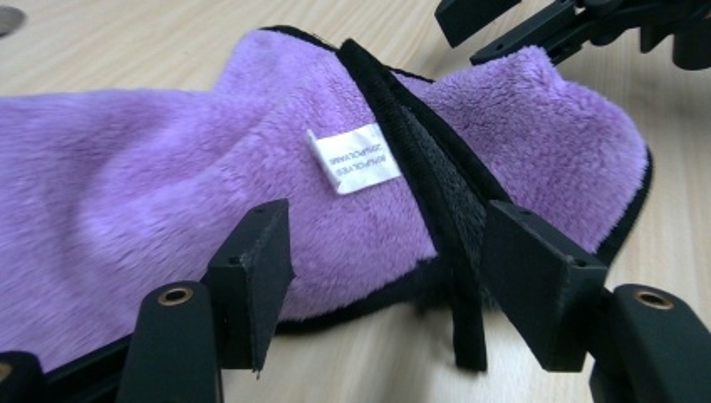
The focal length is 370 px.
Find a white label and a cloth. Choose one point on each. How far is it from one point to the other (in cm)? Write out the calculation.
White label: at (352, 158), depth ≈ 12.9 cm
Cloth: at (168, 183), depth ≈ 12.4 cm
Offset in the image plane ≈ 6.4 cm
Depth offset = 12.9 − 12.4 = 0.5 cm
Straight-line distance = √(offset in the image plane² + depth offset²) = √(6.4² + 0.5²) = 6.4 cm
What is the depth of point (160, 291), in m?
0.067
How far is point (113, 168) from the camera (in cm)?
12.4
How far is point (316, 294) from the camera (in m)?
0.125
